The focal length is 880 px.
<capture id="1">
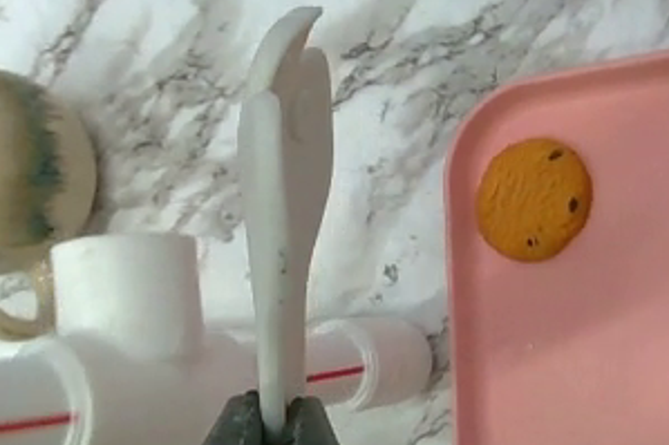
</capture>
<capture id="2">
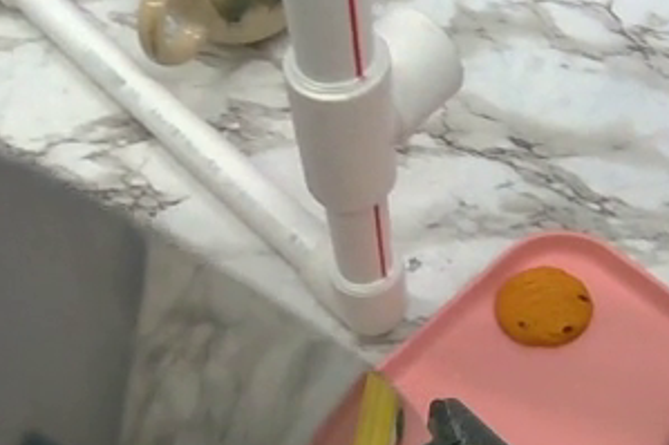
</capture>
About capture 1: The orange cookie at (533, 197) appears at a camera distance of 30.7 centimeters.
